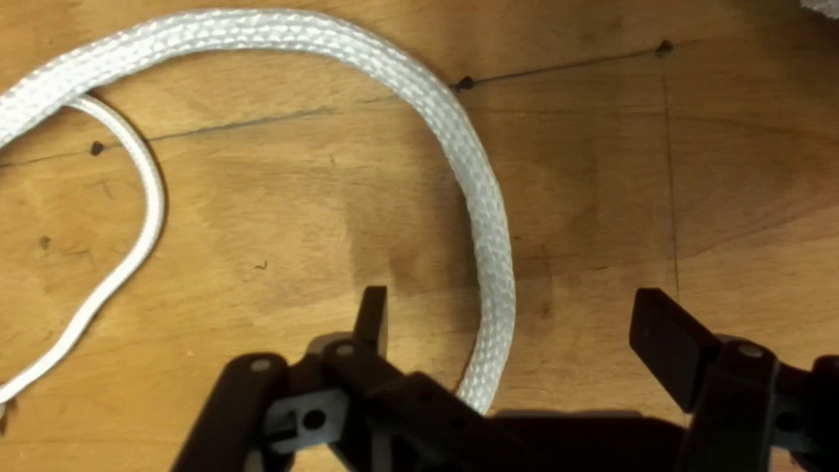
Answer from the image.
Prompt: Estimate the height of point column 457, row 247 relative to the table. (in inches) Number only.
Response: 0.0

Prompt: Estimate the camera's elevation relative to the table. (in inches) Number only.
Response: 7.2

